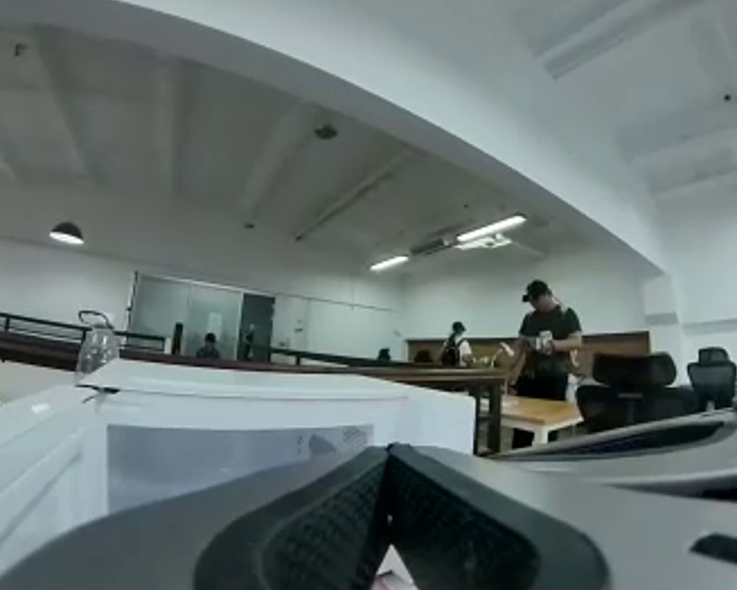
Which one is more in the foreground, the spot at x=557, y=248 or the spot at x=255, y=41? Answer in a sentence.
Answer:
The spot at x=557, y=248 and the spot at x=255, y=41 differ in depth, and the closer of them is the spot at x=255, y=41.
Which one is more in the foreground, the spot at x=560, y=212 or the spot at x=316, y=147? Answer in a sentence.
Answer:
The spot at x=560, y=212 and the spot at x=316, y=147 differ in depth, and the closer of them is the spot at x=560, y=212.
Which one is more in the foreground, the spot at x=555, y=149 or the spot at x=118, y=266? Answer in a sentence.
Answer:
The spot at x=555, y=149 and the spot at x=118, y=266 differ in depth, and the closer of them is the spot at x=555, y=149.
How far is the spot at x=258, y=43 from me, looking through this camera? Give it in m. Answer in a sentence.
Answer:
The camera sees the spot at x=258, y=43 at a depth of 1.09 metres.
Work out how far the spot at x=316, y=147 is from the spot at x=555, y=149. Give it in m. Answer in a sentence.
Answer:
Taking depth into account, the spot at x=316, y=147 and the spot at x=555, y=149 are 2.41 metres apart.
